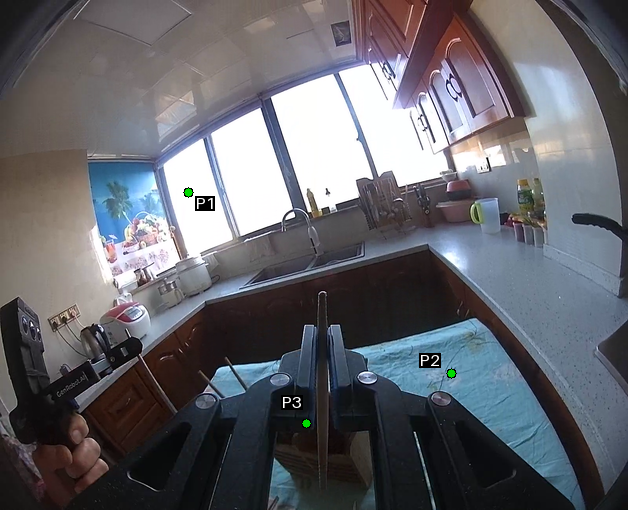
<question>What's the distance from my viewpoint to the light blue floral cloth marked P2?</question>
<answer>1.3 feet</answer>
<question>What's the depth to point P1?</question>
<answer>6.8 feet</answer>
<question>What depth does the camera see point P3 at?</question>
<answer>0.2 feet</answer>
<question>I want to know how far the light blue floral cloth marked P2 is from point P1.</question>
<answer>8.2 feet</answer>
